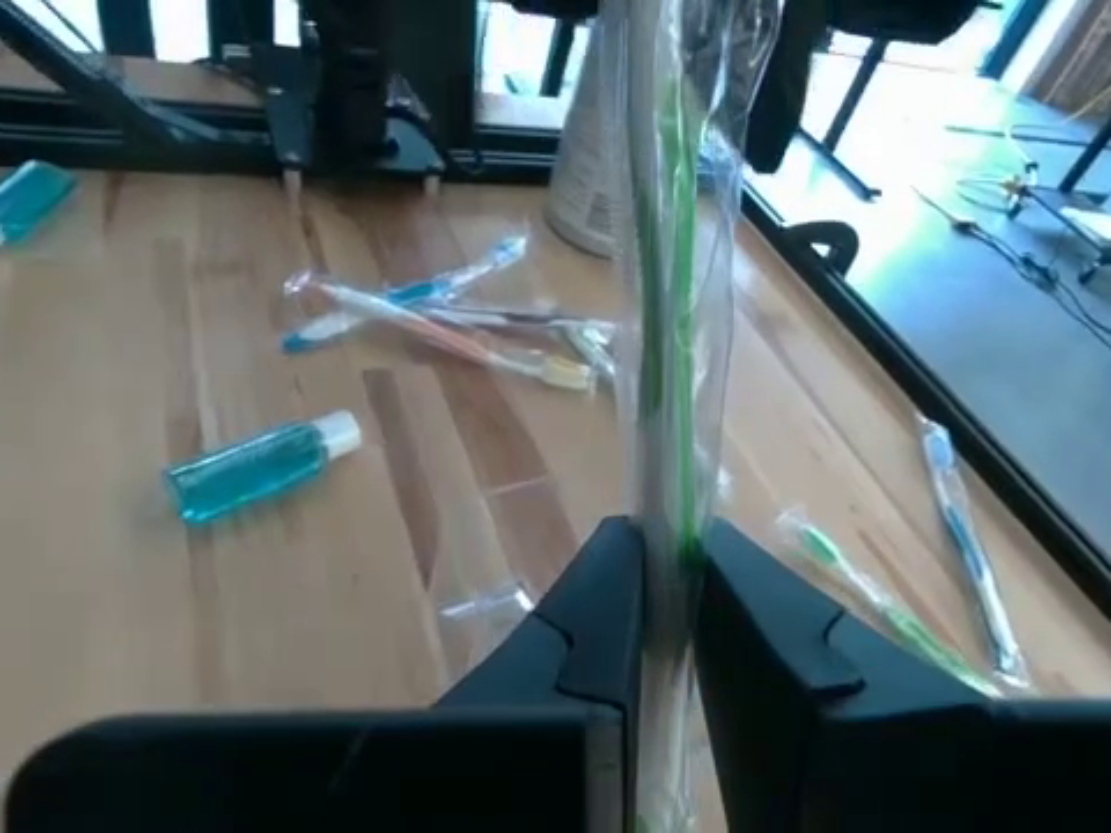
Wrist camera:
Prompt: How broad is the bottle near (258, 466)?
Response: 3.2 centimetres

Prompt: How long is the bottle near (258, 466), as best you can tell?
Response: 9.2 centimetres

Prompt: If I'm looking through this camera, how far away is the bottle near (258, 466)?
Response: 36.7 centimetres

